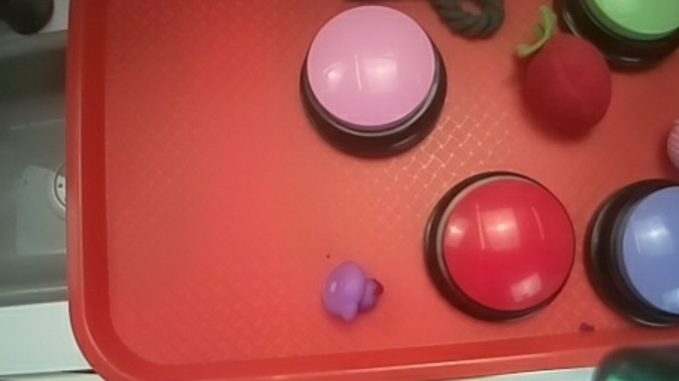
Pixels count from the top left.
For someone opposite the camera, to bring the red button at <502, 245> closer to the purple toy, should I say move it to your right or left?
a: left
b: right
b

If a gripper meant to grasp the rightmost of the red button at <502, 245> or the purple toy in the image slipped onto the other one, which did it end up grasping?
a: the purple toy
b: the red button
a

